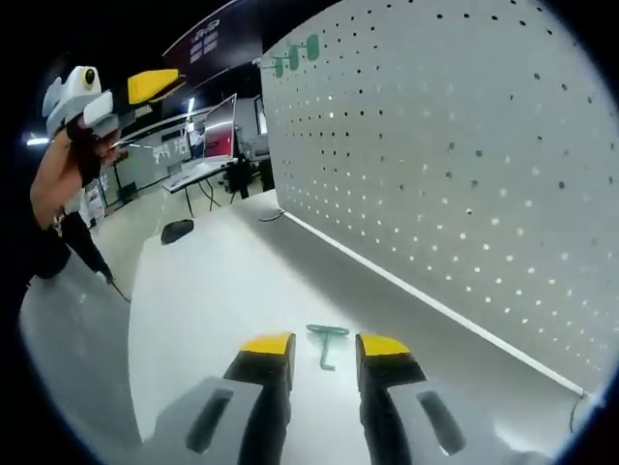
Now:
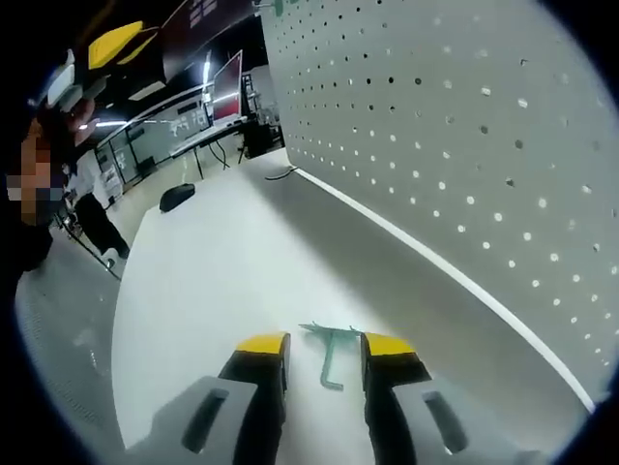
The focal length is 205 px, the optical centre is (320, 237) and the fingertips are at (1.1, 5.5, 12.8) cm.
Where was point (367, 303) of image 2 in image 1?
[359, 322]
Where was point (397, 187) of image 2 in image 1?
[383, 238]
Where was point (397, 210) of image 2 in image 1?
[383, 256]
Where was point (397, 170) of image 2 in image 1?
[382, 225]
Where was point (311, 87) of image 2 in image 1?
[307, 141]
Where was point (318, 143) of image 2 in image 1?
[307, 195]
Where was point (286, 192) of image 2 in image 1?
[279, 233]
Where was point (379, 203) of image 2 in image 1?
[367, 250]
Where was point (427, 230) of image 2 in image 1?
[409, 270]
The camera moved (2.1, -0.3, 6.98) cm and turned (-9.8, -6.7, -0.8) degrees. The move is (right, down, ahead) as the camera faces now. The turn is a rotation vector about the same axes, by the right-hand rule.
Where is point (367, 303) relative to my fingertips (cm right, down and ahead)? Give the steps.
In image 1: (359, 322)
Lens distortion: too large to triangulate
Depth ≈ 15.2 cm
Right of the camera ≈ 3.6 cm
Down from the camera ≈ 5.2 cm
From the fingertips = (right, down, depth) - fingertips = (3.6, 5.2, 15.2) - (1.1, 5.5, 12.8) = (2.5, -0.3, 2.4) cm
Between the fingers? no
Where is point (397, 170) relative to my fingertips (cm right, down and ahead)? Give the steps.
In image 1: (382, 225)
Lens distortion: too large to triangulate
Depth ≈ 16.6 cm
Right of the camera ≈ 6.8 cm
Down from the camera ≈ -6.0 cm
From the fingertips = (right, down, depth) - fingertips = (6.8, -6.0, 16.6) - (1.1, 5.5, 12.8) = (5.7, -11.5, 3.8) cm
Between the fingers? no
